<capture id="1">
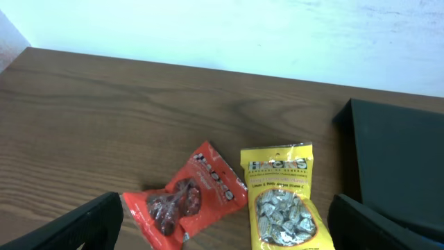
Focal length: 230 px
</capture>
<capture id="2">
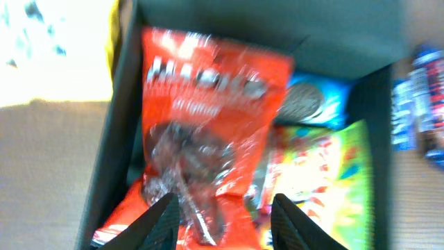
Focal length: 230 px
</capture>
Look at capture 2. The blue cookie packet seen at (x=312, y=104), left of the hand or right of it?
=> right
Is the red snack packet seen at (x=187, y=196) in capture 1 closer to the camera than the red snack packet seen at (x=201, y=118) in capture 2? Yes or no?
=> No
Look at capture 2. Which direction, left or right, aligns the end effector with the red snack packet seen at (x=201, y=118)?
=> left
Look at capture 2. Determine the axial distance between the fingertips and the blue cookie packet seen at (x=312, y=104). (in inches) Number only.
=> 4.4
